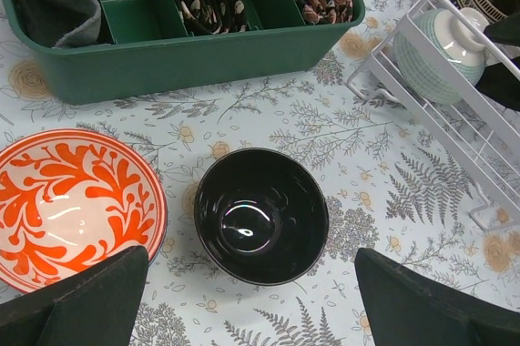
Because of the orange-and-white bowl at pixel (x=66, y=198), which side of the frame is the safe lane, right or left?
Right
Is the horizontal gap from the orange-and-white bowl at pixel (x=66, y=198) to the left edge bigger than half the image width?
No
